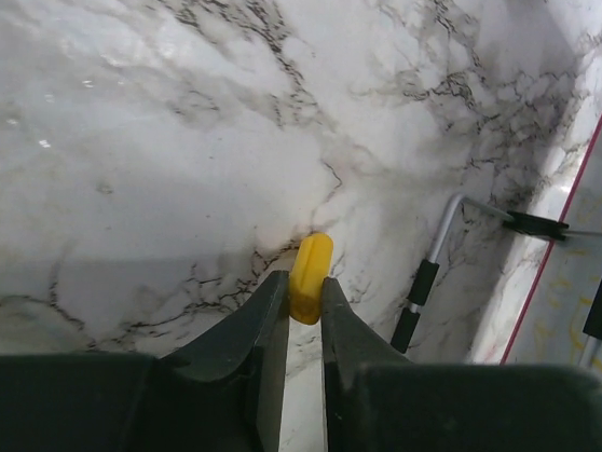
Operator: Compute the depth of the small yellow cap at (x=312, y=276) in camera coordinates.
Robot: Roughly 148 millimeters.
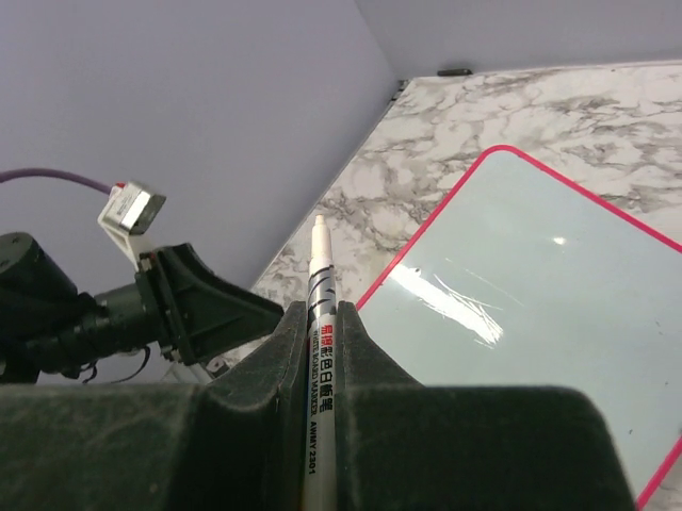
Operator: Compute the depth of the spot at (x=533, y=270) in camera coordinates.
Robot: Roughly 385 millimeters.
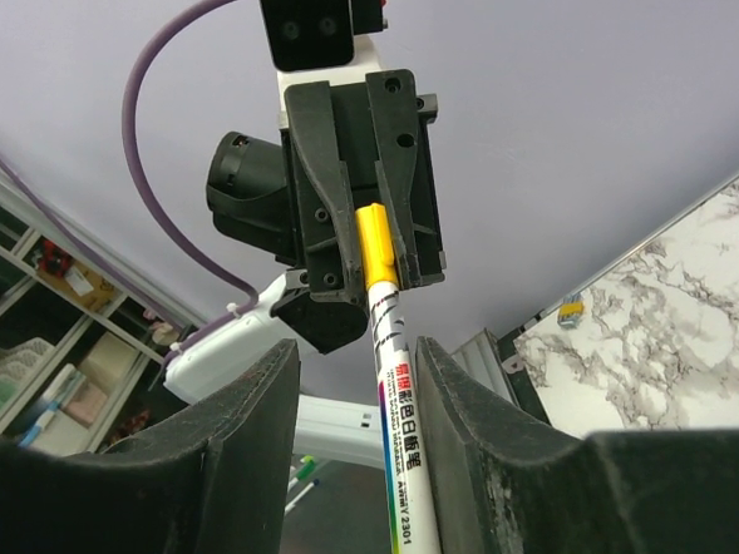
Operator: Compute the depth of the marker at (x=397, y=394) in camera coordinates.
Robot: Roughly 125 millimeters.
